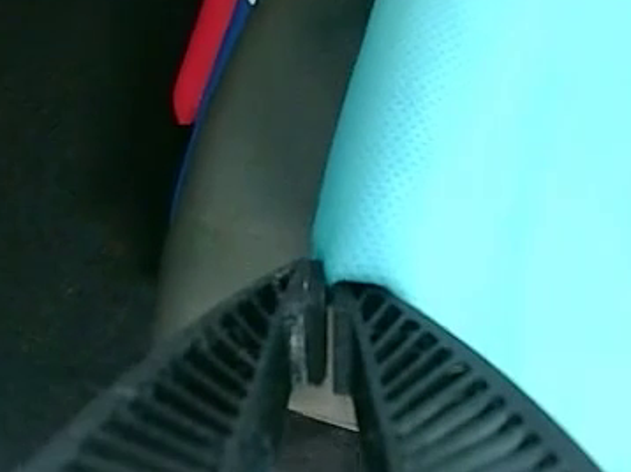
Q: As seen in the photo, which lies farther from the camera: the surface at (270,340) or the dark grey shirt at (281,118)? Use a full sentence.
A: When the surface at (270,340) and the dark grey shirt at (281,118) are compared by camera distance, the farther is the dark grey shirt at (281,118).
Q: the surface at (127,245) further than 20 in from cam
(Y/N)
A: N
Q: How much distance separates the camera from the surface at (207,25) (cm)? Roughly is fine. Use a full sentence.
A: In camera coordinates, the surface at (207,25) has a depth of 23 cm.
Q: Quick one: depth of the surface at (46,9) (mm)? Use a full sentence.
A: In this image, the depth of the surface at (46,9) is roughly 241 mm.
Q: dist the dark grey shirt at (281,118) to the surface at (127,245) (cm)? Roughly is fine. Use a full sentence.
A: The dark grey shirt at (281,118) and the surface at (127,245) sit about 8 cm from each other.
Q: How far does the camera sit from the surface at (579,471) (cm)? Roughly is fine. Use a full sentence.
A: The z-distance from the camera to the surface at (579,471) is 9 cm.
